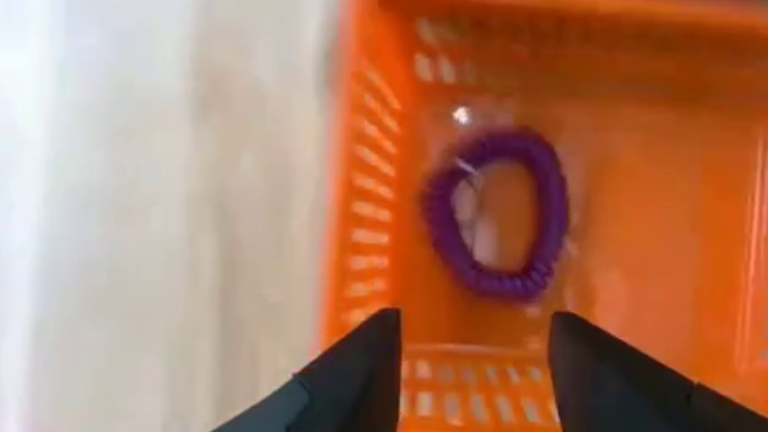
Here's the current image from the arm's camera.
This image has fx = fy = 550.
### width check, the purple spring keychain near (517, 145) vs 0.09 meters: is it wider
no

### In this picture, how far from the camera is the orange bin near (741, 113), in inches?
approx. 7.5 inches

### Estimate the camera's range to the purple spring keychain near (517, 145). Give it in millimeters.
approx. 184 millimeters

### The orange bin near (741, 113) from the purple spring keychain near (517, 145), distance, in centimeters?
approx. 8.2 centimeters

